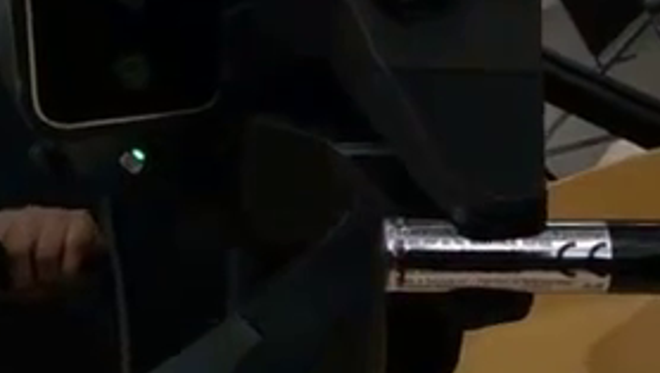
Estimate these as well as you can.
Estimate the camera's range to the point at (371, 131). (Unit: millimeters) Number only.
158
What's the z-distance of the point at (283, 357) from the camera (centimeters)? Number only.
6.9
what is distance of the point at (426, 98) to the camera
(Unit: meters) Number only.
0.122
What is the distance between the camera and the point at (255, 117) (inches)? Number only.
6.8
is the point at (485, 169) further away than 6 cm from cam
Yes.
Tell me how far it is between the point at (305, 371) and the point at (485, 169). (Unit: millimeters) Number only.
54
